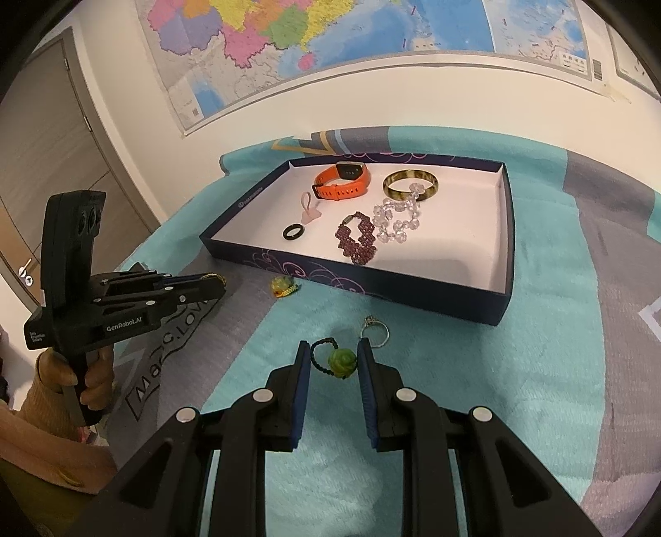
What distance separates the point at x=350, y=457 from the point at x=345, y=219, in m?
0.201 m
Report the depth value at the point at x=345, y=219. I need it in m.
0.240 m
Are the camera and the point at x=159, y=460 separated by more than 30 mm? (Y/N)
Y
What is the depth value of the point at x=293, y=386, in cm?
8.5 cm
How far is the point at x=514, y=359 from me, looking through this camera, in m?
0.116 m
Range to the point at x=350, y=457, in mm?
111 mm
